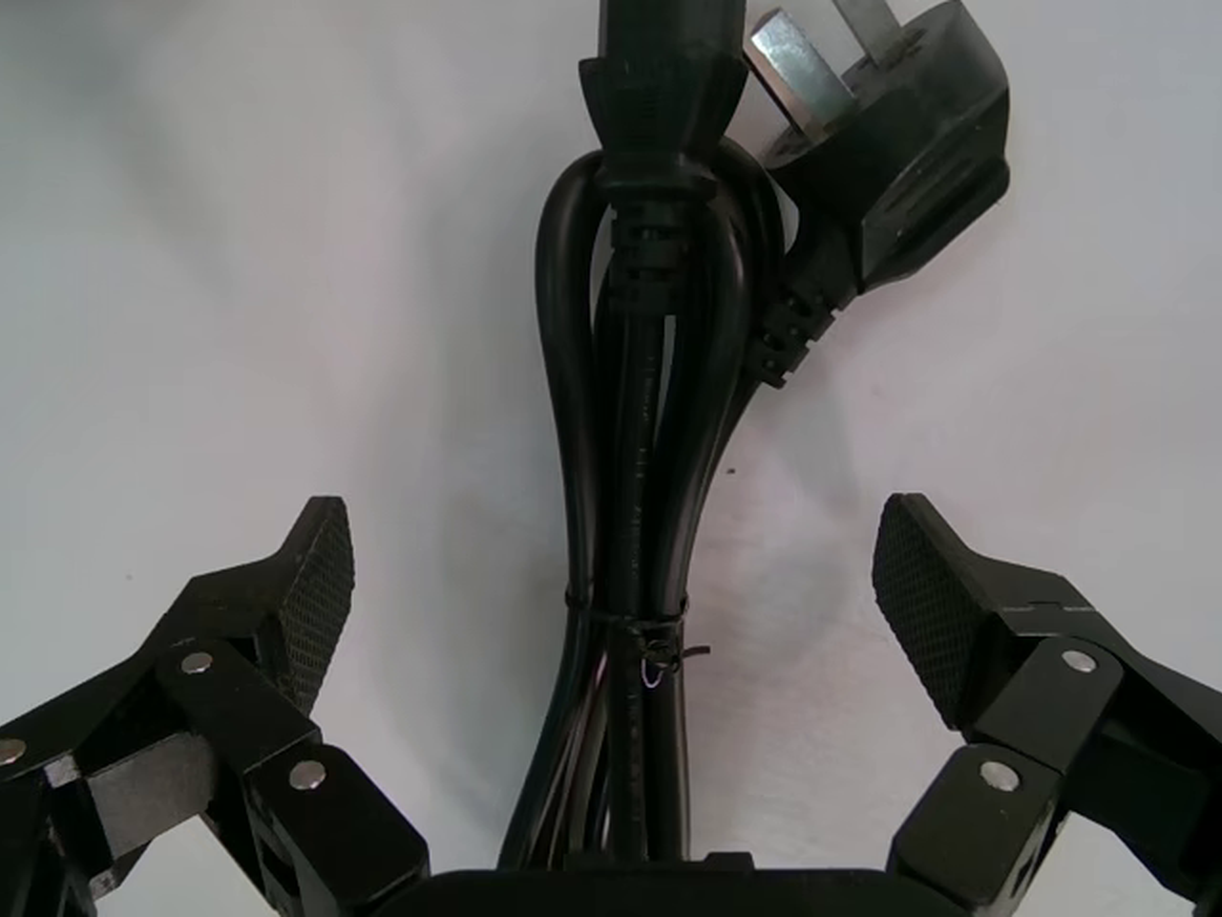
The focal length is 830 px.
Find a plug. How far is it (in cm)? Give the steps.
Location: (888, 167)
Edges: (788, 194), (1006, 192)
Span in the image = √((1006 − 788)² + (194 − 192)²) = 218 px
True span ≈ 3.3 cm
Distance from the camera = focal length × true span ÷ span in the image = 830 × 3.3 ÷ 218 = 12.6 cm
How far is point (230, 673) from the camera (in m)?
0.10
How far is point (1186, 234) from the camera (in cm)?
14.5
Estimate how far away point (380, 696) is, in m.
0.21
